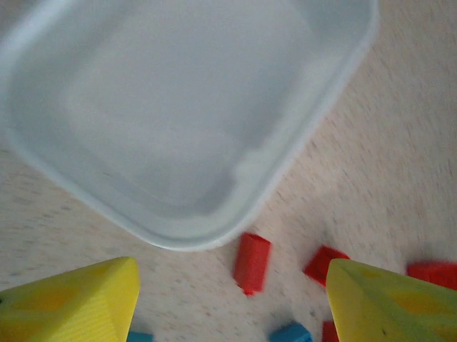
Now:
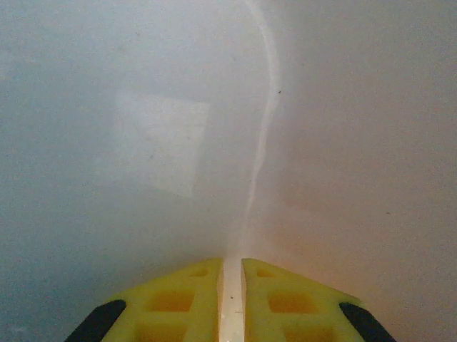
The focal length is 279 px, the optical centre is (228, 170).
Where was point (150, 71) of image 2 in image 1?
[295, 23]
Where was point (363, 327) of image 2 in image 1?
on the gripper
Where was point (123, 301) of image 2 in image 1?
on the gripper
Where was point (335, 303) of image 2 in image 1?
on the gripper
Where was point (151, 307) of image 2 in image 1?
on the gripper
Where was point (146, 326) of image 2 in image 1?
on the gripper
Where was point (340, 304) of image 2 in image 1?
on the gripper
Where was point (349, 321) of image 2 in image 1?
on the gripper
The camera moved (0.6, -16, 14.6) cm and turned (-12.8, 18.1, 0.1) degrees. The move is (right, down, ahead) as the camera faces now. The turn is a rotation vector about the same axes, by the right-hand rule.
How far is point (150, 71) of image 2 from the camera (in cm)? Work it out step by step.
In image 1: (295, 23)
Lens distortion: small
With the camera's turn undone = (295, 23) rotated by (12.8, -18.1, -0.1) degrees = (208, -63)
Disparity in y = -63 − 71 = -134 px
Pixels from centre = -63 − 170 = -233 px
Depth = (focal length × move down − pixels from centre × move ahead) / disparity = (279 × (-16) − (-233) × 14.6) / (-134) = (-4464 − (-3401.8)) / (-134) = -1062.2 / (-134) = 7.9 cm
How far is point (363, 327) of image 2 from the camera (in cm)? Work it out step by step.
In image 1: it moves with the camera, so can't triangulate
Depth by eye ≈ 5.4 cm
